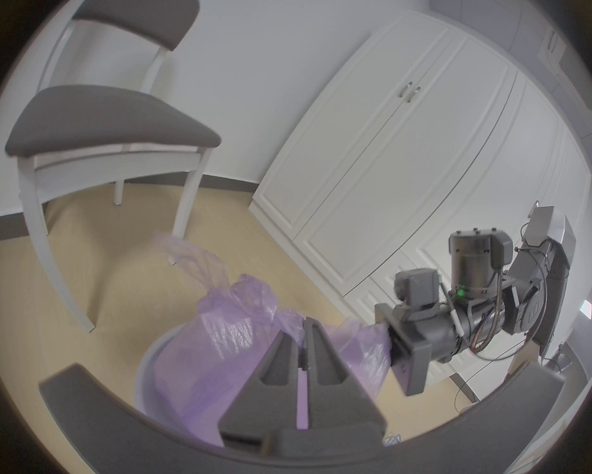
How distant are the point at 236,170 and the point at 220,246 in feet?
1.981

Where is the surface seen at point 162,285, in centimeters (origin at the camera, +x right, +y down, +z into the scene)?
(-40.7, 14.7, 40.5)

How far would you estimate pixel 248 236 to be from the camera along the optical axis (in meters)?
0.855

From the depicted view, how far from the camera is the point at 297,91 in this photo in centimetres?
81.3

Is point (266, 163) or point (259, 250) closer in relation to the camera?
point (259, 250)

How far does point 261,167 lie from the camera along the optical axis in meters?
1.167

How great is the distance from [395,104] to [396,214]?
0.508 metres

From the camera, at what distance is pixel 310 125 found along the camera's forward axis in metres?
0.754

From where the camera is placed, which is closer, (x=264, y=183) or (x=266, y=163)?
(x=264, y=183)

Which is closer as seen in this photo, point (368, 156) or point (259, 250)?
point (368, 156)

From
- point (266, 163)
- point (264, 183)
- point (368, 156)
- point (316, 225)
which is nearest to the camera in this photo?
point (368, 156)

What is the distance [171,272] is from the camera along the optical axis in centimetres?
45.2

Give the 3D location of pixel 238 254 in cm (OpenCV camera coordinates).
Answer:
(-25.8, 8.0, 71.0)

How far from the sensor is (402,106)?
520 millimetres

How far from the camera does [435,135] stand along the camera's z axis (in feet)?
1.563

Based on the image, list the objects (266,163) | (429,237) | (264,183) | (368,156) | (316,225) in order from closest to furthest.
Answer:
1. (429,237)
2. (368,156)
3. (316,225)
4. (264,183)
5. (266,163)

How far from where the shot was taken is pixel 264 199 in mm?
960

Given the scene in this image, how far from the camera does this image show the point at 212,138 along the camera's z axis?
0.291 metres

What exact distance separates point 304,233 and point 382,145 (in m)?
0.560

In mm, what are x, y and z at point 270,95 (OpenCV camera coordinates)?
(-145, -800, 744)

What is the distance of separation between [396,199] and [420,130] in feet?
1.068

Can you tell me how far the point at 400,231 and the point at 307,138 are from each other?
640 mm

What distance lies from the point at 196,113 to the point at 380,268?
1.105 meters
